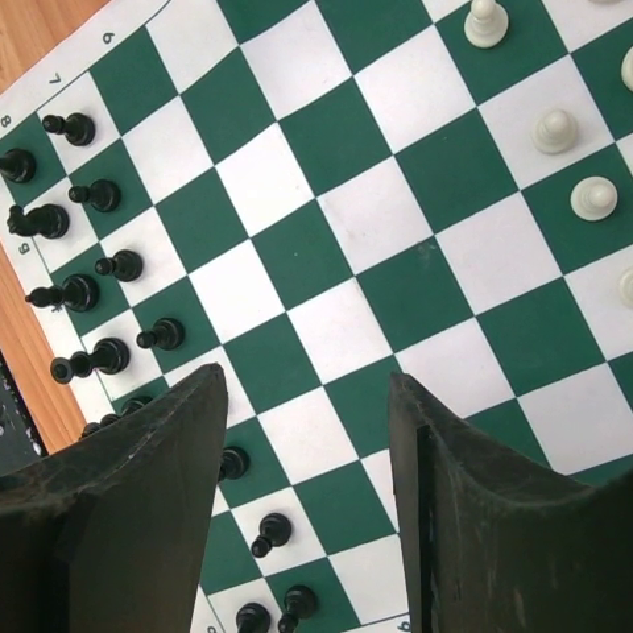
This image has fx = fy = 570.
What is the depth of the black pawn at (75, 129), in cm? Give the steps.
Actual size ≈ 2.3 cm
Endpoints: (45, 129), (94, 129)
Size in the image = 94 − 45 = 49 px
Depth = focal length × actual size ÷ size in the image = 570 × 2.3 ÷ 49 = 26.8 cm
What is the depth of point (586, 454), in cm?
22.4
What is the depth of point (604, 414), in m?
0.22
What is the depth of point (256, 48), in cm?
24.4
